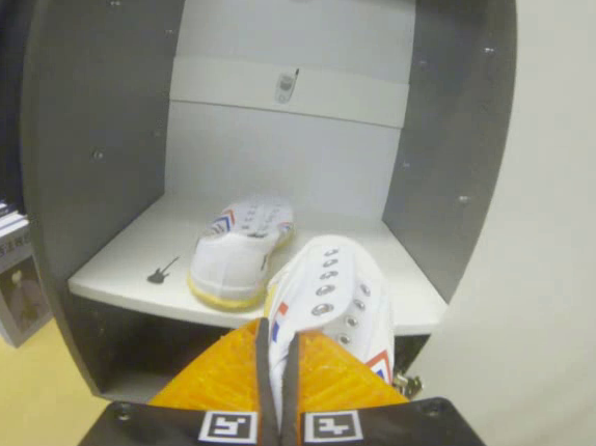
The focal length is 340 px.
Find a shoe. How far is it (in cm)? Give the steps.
Location: (233, 245)
Edges: (203, 232), (268, 261)
Size in the image = sqrt((268 - 203)**2 + (261 - 232)**2) = 71 px
Actual size ~ 5.5 cm
Distance = focal length * actual size / size in the image = 340 * 5.5 / 71 = 26.3 cm
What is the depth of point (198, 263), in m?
0.245
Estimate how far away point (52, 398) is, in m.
0.329
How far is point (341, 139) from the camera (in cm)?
48.2
